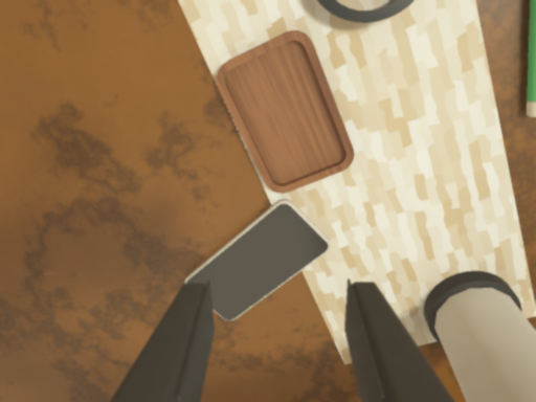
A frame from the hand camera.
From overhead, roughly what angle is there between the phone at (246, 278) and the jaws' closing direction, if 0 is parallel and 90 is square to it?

42 degrees.

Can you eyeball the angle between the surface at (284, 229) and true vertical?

90 degrees.

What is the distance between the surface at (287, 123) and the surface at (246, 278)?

16.5cm.

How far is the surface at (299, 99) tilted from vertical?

90 degrees.

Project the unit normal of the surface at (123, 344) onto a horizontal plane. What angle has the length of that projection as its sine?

0 degrees.

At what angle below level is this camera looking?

65 degrees.

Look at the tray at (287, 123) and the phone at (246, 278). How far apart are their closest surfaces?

0.9cm.

